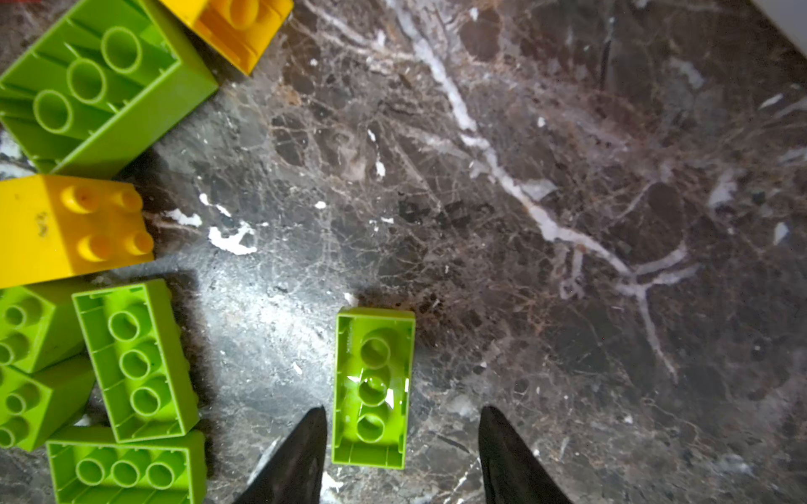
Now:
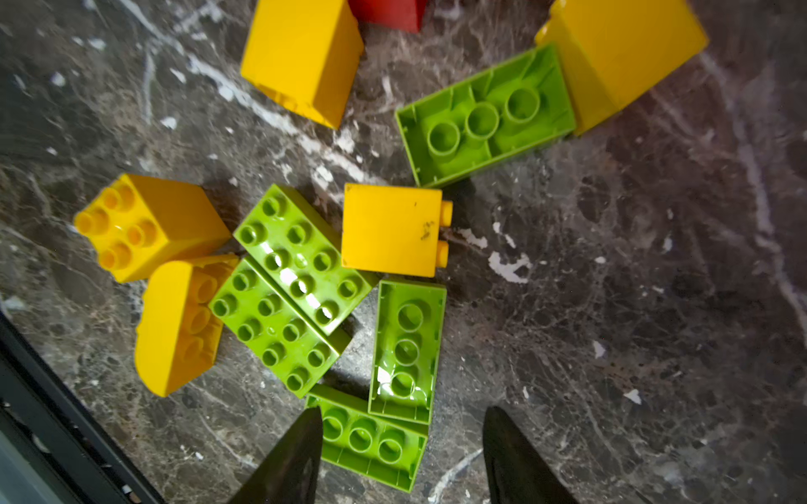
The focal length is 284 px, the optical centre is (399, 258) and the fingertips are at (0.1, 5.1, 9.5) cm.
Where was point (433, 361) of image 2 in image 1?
[175, 364]
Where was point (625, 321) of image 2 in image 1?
[367, 263]
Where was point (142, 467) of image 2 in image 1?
out of view
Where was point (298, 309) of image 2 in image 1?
out of view
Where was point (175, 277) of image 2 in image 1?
out of view
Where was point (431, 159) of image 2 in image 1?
[68, 141]
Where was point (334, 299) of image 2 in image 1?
[15, 330]
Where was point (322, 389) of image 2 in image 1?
[76, 432]
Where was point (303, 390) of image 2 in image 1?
[25, 441]
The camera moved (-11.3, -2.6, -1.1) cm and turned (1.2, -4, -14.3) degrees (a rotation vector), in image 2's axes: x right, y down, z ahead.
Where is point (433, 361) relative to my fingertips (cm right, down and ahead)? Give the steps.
In image 1: (175, 364)
Lens distortion: small
Corrected for the turn = (175, 364) rotated by (-1.2, 4, 14.3) degrees = (186, 311)
Shift in x = 186 - 433 = -247 px
Pixels from centre = 186 - 399 = -213 px
Depth = (focal length * move right - pixels from centre * move ahead) / shift = (284 * (-11.3) - (-213) * (-1.1)) / (-247) = (-3209.2 - 234.3) / (-247) = -3443.5 / (-247) = 13.9 cm
Right of the camera ~ 1.7 cm
Down from the camera ~ 4.7 cm
Offset = (right, down, depth) - fingertips = (1.7, 4.7, 13.9) - (0.1, 5.1, 9.5) = (1.6, -0.4, 4.4) cm
Would the fingertips close on that exact spot? no
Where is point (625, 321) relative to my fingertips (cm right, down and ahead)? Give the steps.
In image 1: (367, 263)
Lens distortion: small
Corrected for the turn = (367, 263) rotated by (-1.2, 4, 14.3) degrees = (386, 263)
Shift in x = 386 - 625 = -239 px
Pixels from centre = 386 - 399 = -13 px
Depth = (focal length * move right - pixels from centre * move ahead) / shift = (284 * (-11.3) - (-13) * (-1.1)) / (-239) = (-3209.2 - 14.3) / (-239) = -3223.5 / (-239) = 13.5 cm
Right of the camera ~ 10.8 cm
Down from the camera ~ 2.8 cm
Offset = (right, down, depth) - fingertips = (10.8, 2.8, 13.5) - (0.1, 5.1, 9.5) = (10.7, -2.3, 4.0) cm
Would the fingertips close on that exact spot? no
